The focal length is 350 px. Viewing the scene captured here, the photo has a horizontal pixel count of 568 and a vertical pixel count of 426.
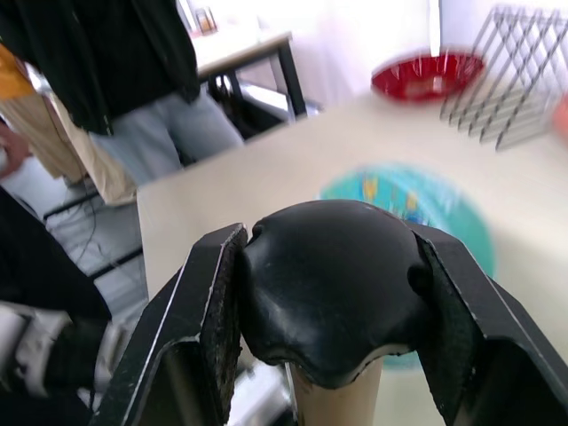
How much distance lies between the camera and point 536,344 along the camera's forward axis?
5.8 cm

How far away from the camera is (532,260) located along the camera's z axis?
14.32 inches

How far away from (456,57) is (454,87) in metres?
0.146

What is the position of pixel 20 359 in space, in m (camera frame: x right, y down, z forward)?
(-0.218, 0.124, 0.288)

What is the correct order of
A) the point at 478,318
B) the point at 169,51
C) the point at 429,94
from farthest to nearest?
the point at 169,51
the point at 429,94
the point at 478,318

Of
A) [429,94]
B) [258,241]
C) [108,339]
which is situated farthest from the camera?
[429,94]

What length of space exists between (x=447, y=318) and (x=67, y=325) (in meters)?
0.339

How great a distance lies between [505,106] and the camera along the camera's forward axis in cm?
60.9

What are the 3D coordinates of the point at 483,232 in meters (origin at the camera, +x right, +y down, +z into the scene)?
(0.148, 0.016, 0.252)

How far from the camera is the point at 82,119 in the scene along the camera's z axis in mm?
969

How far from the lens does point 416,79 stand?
0.807 metres

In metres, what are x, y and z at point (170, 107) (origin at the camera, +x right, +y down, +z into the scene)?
(-0.343, -0.320, 1.069)

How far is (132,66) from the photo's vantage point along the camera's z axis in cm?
94.2

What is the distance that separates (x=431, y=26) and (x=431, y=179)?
821mm

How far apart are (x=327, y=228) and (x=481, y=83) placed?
778 mm

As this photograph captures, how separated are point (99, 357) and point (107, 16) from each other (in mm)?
888

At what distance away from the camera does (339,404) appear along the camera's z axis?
9.2cm

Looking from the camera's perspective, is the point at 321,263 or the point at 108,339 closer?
the point at 321,263

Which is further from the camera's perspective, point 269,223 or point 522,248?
point 522,248

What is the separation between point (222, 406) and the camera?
6.4cm

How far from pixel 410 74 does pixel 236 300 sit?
874 mm

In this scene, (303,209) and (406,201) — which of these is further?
(406,201)

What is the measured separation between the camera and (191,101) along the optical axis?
1070mm
